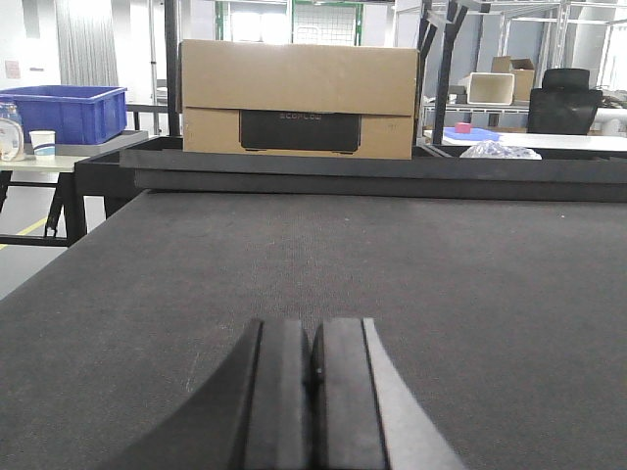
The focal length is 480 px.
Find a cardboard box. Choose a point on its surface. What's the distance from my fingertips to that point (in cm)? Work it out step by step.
Where the fingertips would meet: at (303, 334), depth ~ 12.0 cm
Cardboard box: at (304, 100), depth ~ 91.0 cm
Ahead = object depth - fingertip depth = 91.0 - 12.0 = 79.0 cm
Right of the fingertips ~ 0.4 cm
Down from the fingertips ~ -24.3 cm
Distance = sqrt(ahead**2 + right**2 + down**2) = sqrt(79.0**2 + 0.4**2 + (-24.3)**2) = 82.7 cm
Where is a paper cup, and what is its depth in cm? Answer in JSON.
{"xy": [42, 139], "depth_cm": 131.5}
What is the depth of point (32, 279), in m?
0.557
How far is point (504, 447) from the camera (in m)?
0.320
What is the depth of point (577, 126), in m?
2.747
